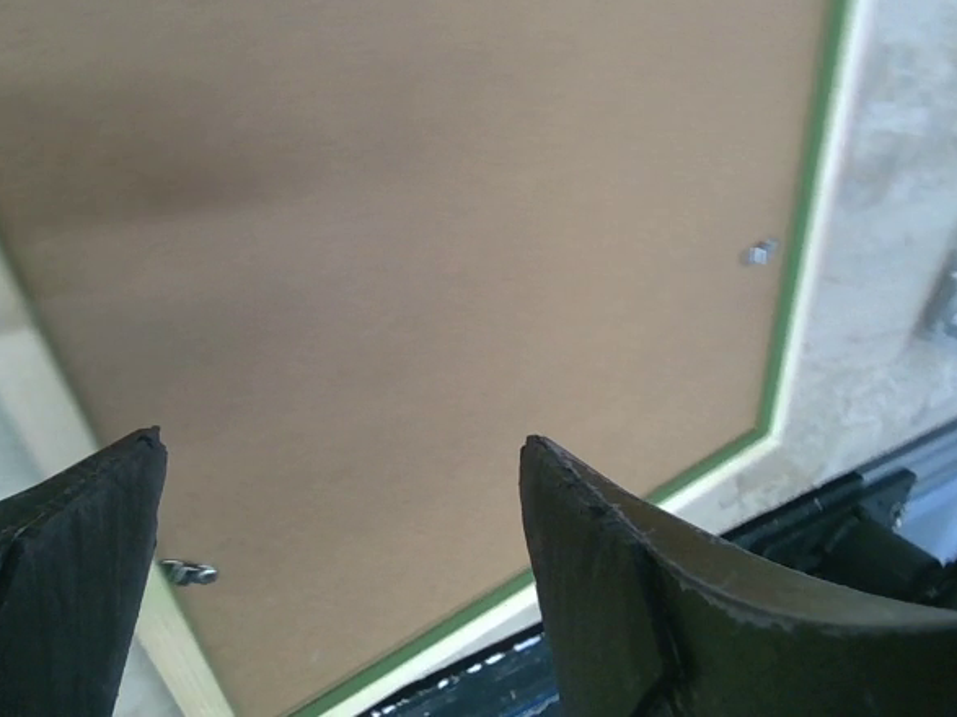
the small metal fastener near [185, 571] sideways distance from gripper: Left: 5.7 cm.
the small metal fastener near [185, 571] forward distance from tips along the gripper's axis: 1.5 cm.
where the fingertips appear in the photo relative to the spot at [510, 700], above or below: Above.
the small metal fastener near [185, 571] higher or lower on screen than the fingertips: Lower.
